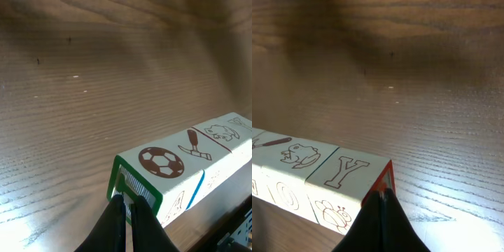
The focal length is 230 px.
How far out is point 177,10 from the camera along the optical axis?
0.311m

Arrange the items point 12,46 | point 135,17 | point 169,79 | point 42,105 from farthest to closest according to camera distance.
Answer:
point 169,79 → point 135,17 → point 42,105 → point 12,46

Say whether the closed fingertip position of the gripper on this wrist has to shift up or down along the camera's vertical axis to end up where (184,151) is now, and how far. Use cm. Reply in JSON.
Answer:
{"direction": "up", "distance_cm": 2.1}

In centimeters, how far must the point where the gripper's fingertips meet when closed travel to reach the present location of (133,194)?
0.6

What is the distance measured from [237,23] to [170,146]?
0.410m

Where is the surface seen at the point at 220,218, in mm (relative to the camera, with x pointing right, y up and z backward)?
(198, -194, -470)

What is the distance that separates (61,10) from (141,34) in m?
0.102

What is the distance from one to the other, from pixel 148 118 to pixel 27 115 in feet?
0.498

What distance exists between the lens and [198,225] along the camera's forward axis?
1.356 feet

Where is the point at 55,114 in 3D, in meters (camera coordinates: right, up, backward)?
(-0.067, 0.010, -0.218)

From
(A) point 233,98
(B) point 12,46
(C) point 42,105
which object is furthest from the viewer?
(A) point 233,98

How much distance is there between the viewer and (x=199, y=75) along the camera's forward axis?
0.359 meters

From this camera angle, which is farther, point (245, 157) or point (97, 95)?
point (97, 95)

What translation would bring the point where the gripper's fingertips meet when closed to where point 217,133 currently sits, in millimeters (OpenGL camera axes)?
(55, 29, -42)

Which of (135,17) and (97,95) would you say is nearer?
(97,95)

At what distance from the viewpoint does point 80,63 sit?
8.99 inches

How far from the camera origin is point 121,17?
253mm

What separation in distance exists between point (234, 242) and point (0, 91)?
0.472 meters

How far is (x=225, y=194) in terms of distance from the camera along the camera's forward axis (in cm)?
46.9

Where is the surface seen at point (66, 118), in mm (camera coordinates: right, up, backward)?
(-59, 7, -225)

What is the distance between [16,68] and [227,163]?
0.177 metres

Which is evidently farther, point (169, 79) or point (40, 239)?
point (169, 79)

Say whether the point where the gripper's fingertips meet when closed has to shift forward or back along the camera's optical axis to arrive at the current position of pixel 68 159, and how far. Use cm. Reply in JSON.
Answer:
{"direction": "forward", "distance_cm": 13.7}

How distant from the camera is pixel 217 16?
1.227 feet

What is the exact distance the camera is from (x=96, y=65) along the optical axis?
240mm

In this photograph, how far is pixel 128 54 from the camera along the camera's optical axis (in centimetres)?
26.5

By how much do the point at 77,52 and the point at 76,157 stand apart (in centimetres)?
10.6
